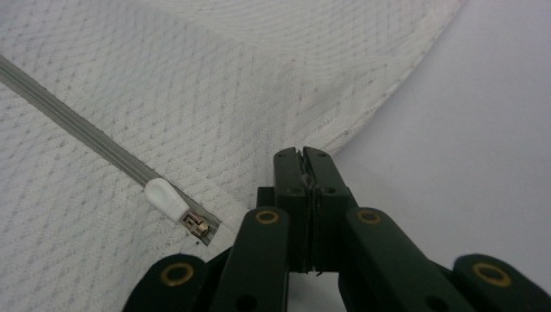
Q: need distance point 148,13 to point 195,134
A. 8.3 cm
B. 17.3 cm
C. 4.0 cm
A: A
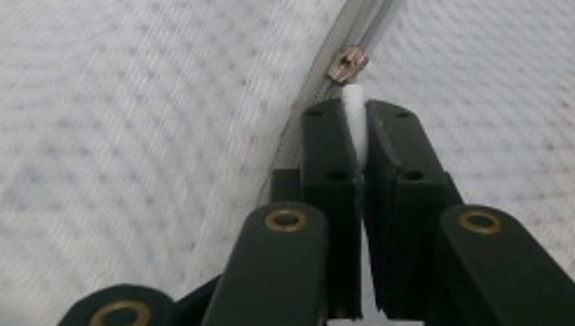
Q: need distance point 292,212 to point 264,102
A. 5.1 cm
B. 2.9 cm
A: A
